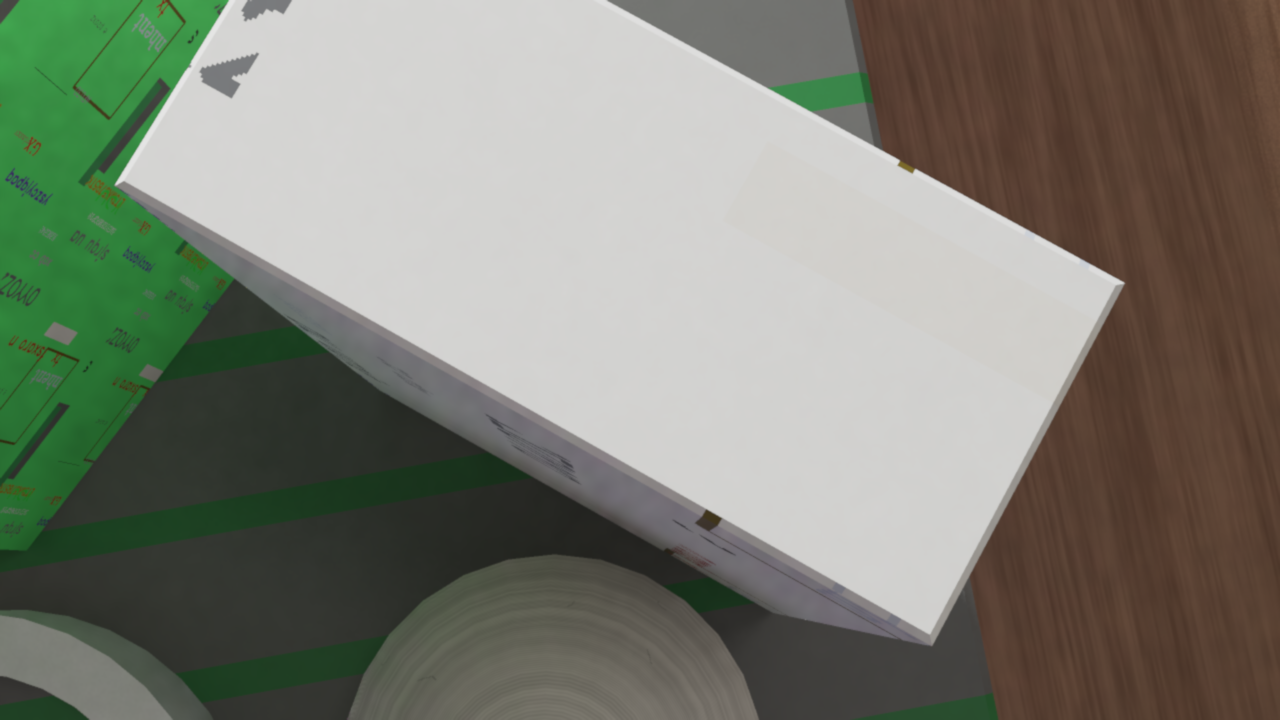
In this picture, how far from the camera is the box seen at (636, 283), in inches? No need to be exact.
6in
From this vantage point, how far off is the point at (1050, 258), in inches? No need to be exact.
6in
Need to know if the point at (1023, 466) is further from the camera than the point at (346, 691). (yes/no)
no
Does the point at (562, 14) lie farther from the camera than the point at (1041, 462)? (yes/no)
no
